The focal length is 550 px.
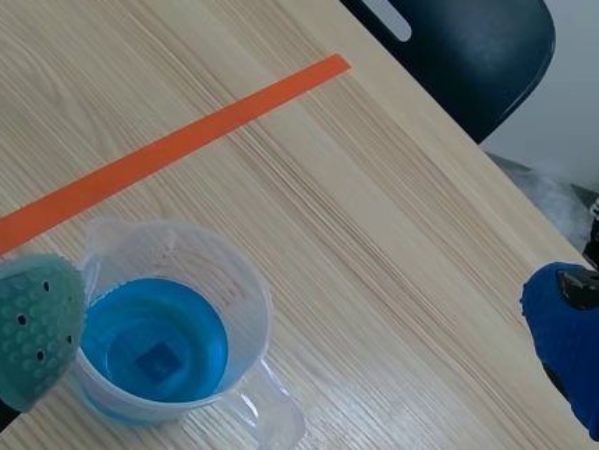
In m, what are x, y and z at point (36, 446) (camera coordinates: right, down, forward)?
(-0.133, 0.113, 0.282)

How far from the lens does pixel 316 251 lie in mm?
410

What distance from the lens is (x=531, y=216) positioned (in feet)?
1.751

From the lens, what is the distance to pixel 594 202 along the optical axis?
1.701 m

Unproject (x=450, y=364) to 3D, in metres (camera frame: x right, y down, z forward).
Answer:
(0.117, 0.108, 0.406)

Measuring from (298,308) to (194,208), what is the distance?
10.0cm

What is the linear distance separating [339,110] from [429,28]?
0.247 metres

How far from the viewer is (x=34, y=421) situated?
28.7cm

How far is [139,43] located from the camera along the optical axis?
442 millimetres

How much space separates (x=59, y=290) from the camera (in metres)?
0.102

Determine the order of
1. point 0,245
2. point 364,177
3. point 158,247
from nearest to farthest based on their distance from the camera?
point 158,247 → point 0,245 → point 364,177

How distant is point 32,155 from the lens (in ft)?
1.188

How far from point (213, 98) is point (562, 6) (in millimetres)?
1075

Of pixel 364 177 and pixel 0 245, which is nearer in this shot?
pixel 0 245

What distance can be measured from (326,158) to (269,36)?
13.1 centimetres

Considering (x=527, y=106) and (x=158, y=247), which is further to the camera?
(x=527, y=106)

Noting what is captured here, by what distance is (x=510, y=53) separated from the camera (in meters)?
0.612

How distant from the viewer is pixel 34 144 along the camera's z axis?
0.366 meters

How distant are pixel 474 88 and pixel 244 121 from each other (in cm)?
32.1

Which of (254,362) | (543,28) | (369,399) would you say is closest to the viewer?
(254,362)

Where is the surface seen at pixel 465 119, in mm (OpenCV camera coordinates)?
(200, -127, 647)

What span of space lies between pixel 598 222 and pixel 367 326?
1605 mm

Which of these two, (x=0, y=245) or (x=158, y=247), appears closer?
(x=158, y=247)
